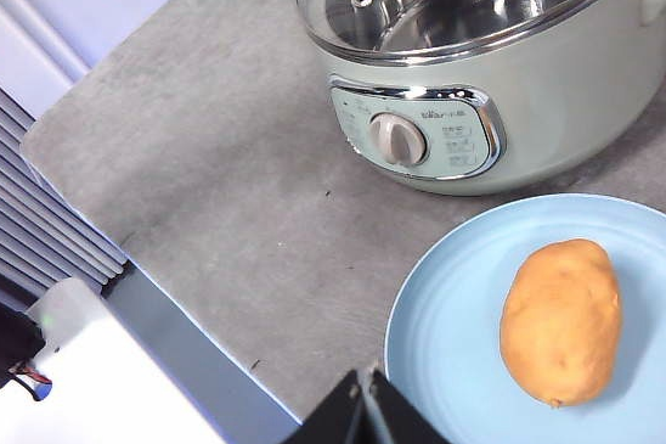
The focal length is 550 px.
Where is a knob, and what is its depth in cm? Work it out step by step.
Location: (399, 140)
Edges: (374, 116), (419, 161)
Size in pixels = √((419 - 374)² + (161 - 116)²) = 64 px
Physical size ≈ 4.0 cm
Distance from the camera = focal length · physical size / size in pixels = 550 · 4.0 / 64 = 34.4 cm
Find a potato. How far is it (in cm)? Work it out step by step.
Location: (562, 321)
Edges: (560, 242), (560, 405)
Size in pixels = 405 - 242 = 163 px
Physical size ≈ 8.9 cm
Distance from the camera = focal length · physical size / size in pixels = 550 · 8.9 / 163 = 30.0 cm
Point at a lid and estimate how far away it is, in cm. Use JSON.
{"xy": [416, 31], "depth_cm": 41.7}
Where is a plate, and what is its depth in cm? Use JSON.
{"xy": [661, 431], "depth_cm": 28.8}
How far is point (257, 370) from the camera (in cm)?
40.1
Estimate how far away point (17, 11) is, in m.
1.197
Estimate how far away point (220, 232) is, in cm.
49.1
